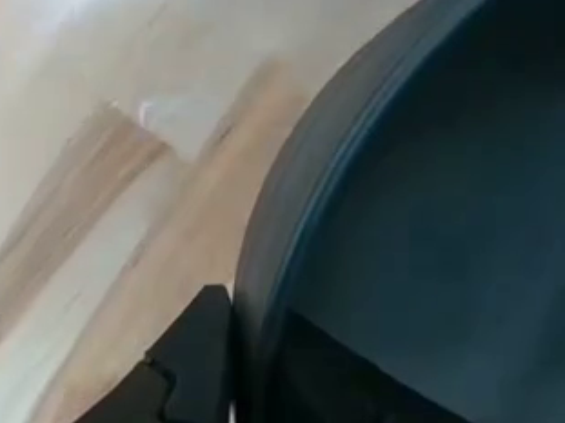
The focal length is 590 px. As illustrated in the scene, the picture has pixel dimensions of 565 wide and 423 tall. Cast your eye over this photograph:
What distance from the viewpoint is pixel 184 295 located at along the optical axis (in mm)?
233

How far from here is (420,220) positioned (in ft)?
0.423

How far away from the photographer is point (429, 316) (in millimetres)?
137

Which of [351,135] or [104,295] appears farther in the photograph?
[104,295]

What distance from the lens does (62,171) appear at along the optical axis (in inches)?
7.80

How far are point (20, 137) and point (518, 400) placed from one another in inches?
6.46

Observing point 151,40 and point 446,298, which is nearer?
point 446,298

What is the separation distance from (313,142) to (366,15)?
15.9 centimetres

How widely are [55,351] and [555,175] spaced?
6.89 inches

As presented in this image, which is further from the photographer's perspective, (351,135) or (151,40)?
(151,40)

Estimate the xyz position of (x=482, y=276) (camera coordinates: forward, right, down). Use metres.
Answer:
(0.140, 0.043, 0.015)

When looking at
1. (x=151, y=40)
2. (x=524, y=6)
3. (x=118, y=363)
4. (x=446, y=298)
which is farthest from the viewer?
(x=118, y=363)

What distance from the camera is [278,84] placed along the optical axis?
22.7cm

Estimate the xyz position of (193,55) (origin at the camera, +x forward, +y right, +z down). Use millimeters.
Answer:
(209, -32, -56)

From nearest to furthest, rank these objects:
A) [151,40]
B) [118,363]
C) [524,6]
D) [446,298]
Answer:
[524,6]
[446,298]
[151,40]
[118,363]

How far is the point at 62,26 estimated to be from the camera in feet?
0.610

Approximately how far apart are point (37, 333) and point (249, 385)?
0.153 m

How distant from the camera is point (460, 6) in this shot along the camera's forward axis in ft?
0.276

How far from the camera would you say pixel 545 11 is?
4.68 inches

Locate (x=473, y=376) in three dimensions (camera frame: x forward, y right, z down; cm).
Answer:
(14.4, 4.3, 3.8)

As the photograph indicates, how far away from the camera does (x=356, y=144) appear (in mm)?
82

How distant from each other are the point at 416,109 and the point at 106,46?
12.0 cm

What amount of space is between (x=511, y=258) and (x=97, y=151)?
13.5 cm
